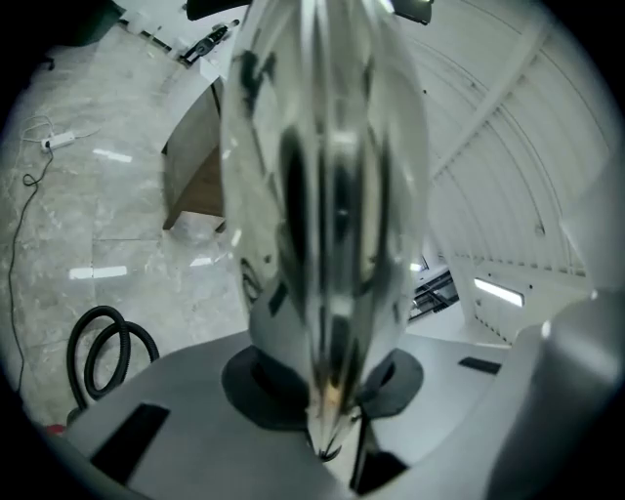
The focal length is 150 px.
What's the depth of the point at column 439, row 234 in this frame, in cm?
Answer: Its depth is about 311.4 cm.
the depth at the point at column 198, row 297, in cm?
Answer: Roughly 70.0 cm from the viewpoint.
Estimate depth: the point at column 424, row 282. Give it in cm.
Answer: Its depth is about 680.7 cm.
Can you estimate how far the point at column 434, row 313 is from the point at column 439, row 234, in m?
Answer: ~3.124 m
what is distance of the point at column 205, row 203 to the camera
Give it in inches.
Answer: 28.1 in.
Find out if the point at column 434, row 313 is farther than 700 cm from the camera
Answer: Nope
